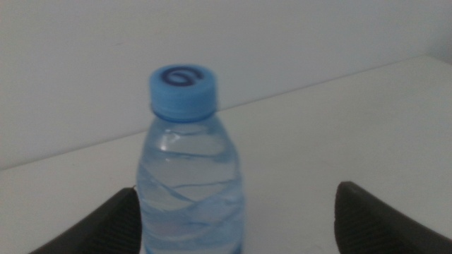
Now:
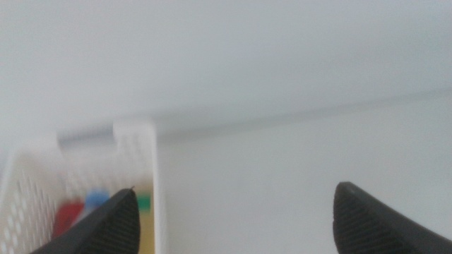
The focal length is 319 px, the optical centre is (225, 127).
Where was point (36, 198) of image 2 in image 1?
out of view
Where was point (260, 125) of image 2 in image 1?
[28, 171]
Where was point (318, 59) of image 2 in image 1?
[95, 33]
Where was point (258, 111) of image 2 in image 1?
[16, 145]
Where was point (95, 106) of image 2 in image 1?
out of view
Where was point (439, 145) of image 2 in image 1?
[311, 152]
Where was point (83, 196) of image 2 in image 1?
out of view
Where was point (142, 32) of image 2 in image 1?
out of view
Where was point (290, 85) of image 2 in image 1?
[61, 87]
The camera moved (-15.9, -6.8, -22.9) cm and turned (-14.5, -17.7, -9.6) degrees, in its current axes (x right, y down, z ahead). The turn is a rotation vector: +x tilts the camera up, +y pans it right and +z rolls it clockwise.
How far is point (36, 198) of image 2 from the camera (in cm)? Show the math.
In image 1: out of view, so can't triangulate
Estimated depth ≈ 41.7 cm
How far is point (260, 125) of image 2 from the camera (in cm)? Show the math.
In image 1: (28, 171)
Lens distortion: small
Corrected for the turn = (28, 171) rotated by (14.5, 17.7, 9.6) degrees = (147, 67)
Disparity in x = 147 - 260 = -113 px
Pixels from centre = 147 - 225 = -78 px
Depth = (focal length * move right - pixels from centre * move ahead) / disparity = (319 * (-15.9) - (-78) * (-22.9)) / (-113) = (-5072.1 - 1786.2) / (-113) = -6858.3 / (-113) = 60.7 cm
